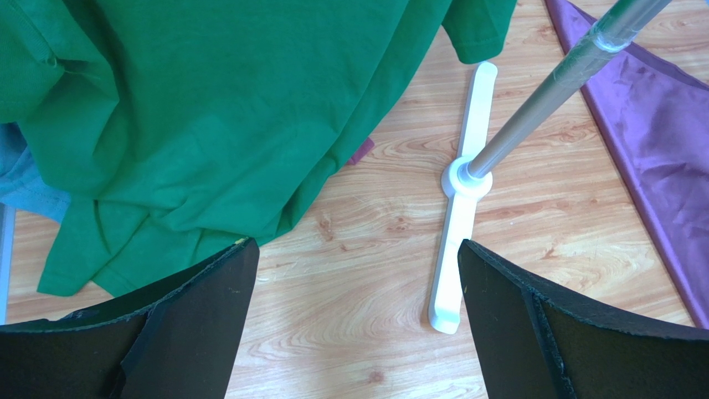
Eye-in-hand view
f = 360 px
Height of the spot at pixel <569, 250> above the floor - 0 in.
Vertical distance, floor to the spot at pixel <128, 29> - 9 in.
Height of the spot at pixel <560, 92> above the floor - 8 in.
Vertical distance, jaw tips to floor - 10 in.
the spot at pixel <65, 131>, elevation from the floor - 6 in.
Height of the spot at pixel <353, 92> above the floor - 6 in.
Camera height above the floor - 16 in.
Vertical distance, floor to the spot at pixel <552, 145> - 0 in.
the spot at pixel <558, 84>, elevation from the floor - 8 in.
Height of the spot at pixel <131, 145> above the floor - 4 in.
